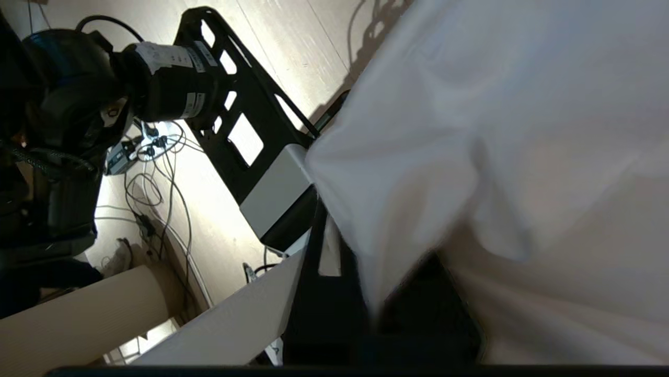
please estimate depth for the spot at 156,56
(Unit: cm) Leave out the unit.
36.9
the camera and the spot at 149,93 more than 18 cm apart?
Yes
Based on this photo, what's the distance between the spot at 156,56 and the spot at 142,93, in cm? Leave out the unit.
4.4
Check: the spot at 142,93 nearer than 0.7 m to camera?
Yes
